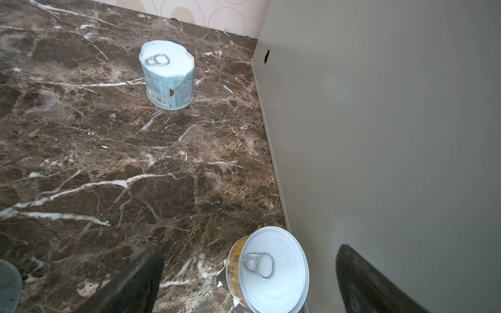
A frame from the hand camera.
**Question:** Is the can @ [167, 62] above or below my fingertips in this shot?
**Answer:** above

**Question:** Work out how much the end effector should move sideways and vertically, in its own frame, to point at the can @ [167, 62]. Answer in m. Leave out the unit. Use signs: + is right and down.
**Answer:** [-0.113, -0.088]

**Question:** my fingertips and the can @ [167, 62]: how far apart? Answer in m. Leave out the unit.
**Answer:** 0.267

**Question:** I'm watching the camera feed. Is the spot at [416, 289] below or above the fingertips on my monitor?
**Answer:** below

